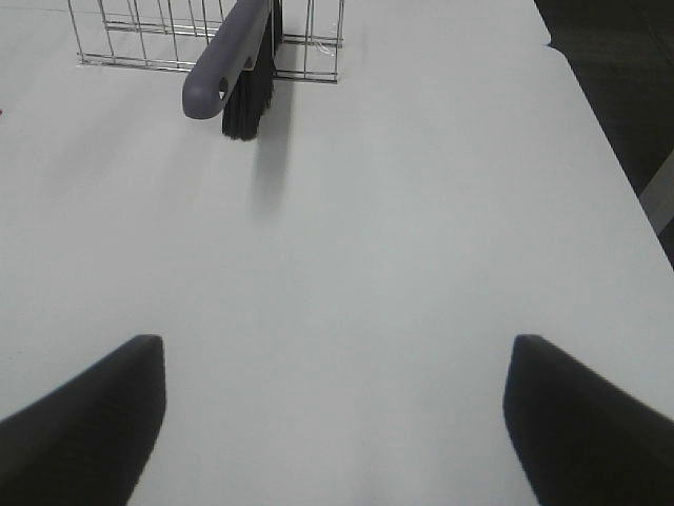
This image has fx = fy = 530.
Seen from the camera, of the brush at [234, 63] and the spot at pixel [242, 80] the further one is the spot at pixel [242, 80].
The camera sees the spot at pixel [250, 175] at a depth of 20.1 in.
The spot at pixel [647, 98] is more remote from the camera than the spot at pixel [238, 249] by 52.4 in.
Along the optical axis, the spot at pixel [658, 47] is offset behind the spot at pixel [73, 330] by 63.2 in.
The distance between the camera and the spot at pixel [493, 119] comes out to 23.3 in.
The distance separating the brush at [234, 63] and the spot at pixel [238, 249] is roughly 5.9 in.
